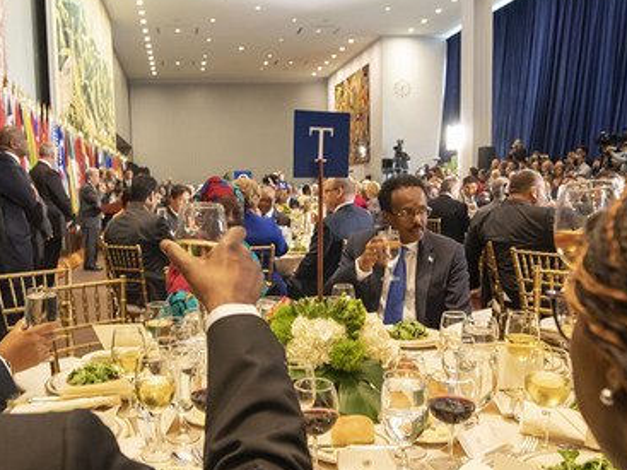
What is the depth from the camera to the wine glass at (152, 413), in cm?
147.1
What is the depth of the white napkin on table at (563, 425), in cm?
158.2
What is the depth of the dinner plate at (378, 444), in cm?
148.2
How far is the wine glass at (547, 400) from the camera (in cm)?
147.4
